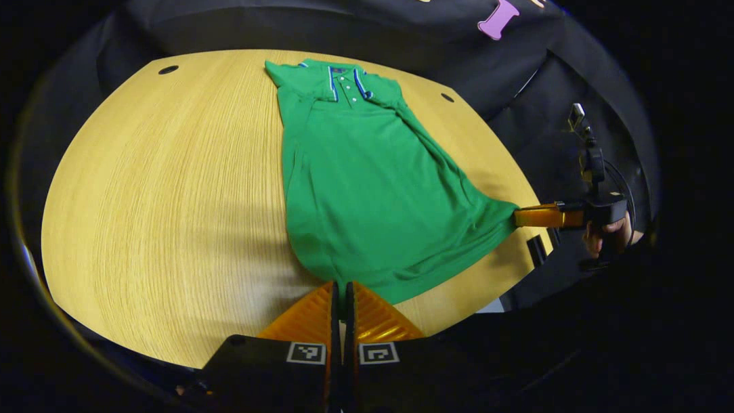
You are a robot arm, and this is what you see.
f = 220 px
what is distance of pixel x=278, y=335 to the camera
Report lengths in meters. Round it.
0.08 meters
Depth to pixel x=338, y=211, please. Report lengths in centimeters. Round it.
23 centimeters
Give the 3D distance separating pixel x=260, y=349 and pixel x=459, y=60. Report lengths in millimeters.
914 millimeters
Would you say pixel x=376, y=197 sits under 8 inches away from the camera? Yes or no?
no
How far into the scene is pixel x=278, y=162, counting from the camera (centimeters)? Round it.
24 centimeters
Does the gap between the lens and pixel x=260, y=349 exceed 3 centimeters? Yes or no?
yes
